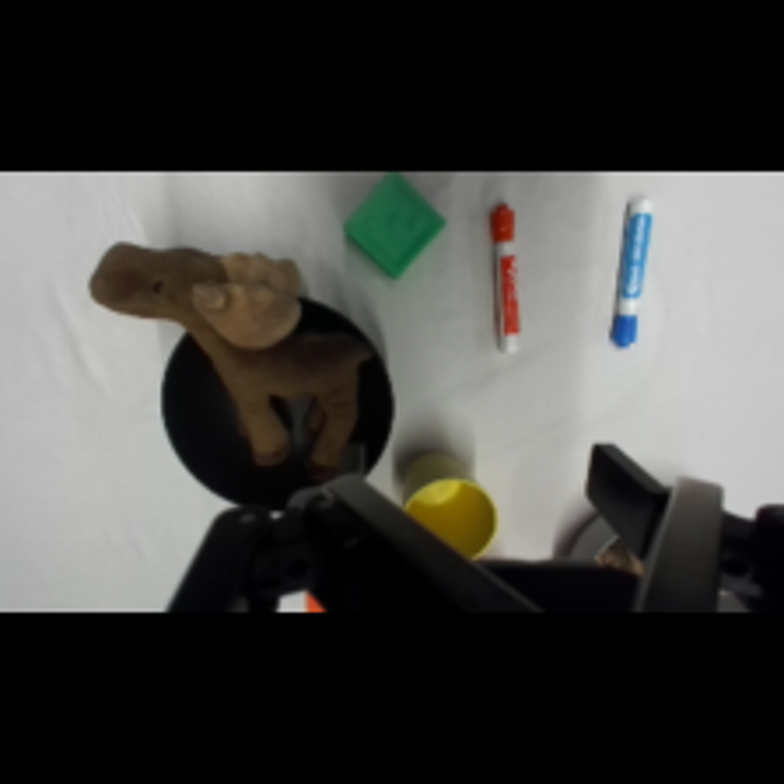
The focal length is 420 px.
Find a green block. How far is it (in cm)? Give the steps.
Pixel: (397, 225)
Edge pixels: (367, 254), (419, 197)
Size in the image = sqrt((419 - 367)**2 + (254 - 197)**2) = 77 px
Actual size ~ 5.6 cm
Distance from the camera = focal length * actual size / size in the image = 420 * 5.6 / 77 = 30.5 cm
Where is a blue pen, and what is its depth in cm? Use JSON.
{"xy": [642, 211], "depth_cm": 37.1}
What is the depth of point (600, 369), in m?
0.413
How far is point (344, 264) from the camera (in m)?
0.371
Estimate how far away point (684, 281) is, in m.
0.399
